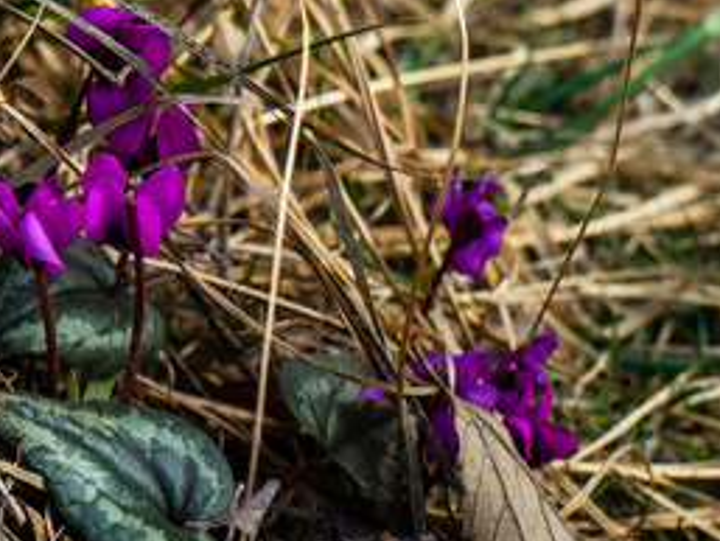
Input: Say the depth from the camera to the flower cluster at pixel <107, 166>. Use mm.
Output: Maybe 332 millimetres.
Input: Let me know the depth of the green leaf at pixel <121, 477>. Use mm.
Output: The depth is 330 millimetres.
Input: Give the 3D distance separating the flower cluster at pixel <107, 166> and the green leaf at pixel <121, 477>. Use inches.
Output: Best guess: 2.1 inches.
